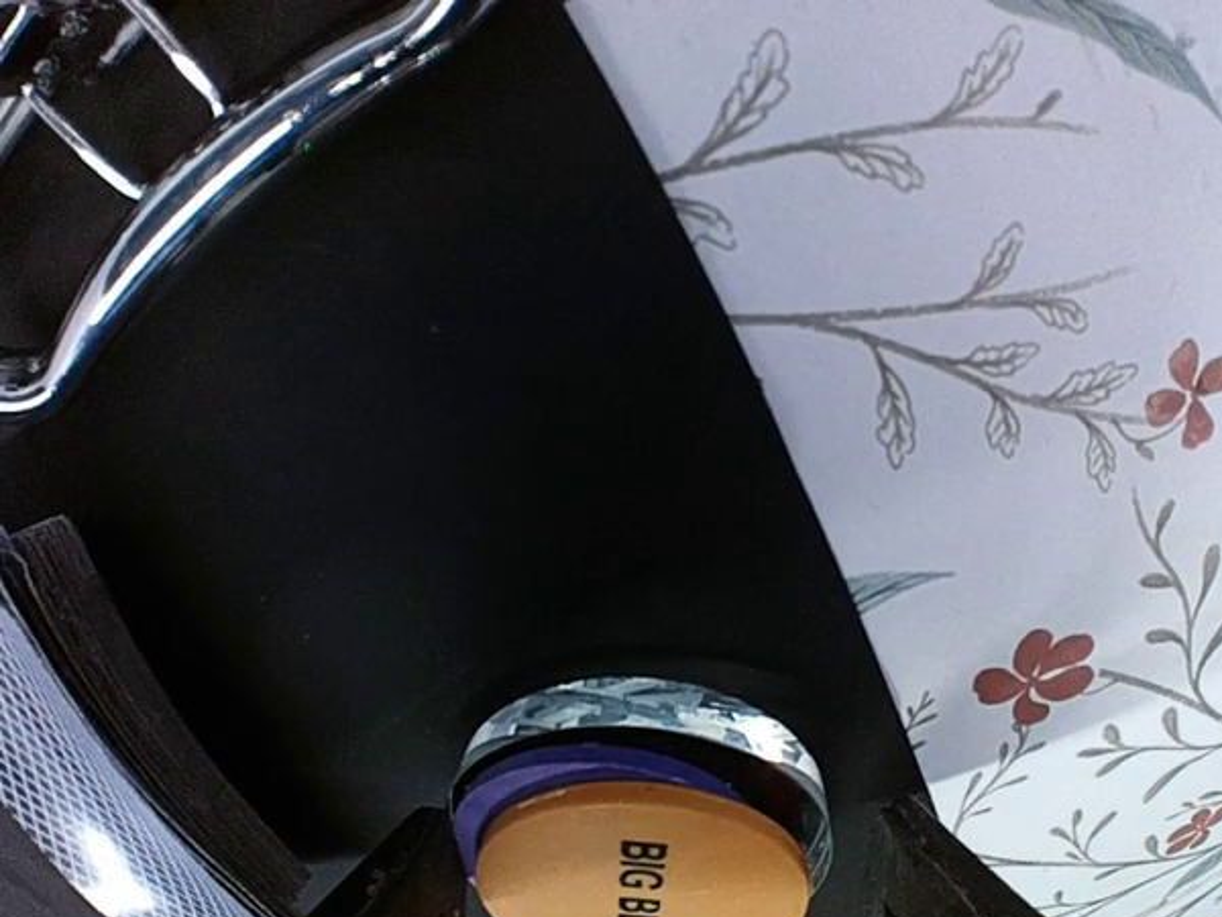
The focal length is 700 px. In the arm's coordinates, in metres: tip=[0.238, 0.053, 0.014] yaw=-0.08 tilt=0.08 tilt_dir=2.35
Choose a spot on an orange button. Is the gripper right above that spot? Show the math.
Orange button: pixel (622, 877)
Spot straight below the gripper: (665, 840)
Error right in the picture ≈ -0.005 m
Error up in the picture ≈ 0.003 m
Picture right, in the arm's axes = (cos(yaw), sin(yaw)) = (cos(-0.08), sin(-0.08)) = (0.997, -0.080)
Picture up, in the arm's axes = (-sin(yaw), cos(yaw)) = (0.080, 0.997)
Move = error right × picture right + error up × picture up = -0.005 × (0.997, -0.080) + 0.003 × (0.080, 0.997) = (-0.005, 0.003) m
Target = tip + move = (0.238, 0.053) + (-0.005, 0.003) = (0.233, 0.056) m
Distance to move = √((-0.005)² + 0.003²) = 0.006 m
Lined up (within 0.02 m)? 0.006 < 0.02, so yes
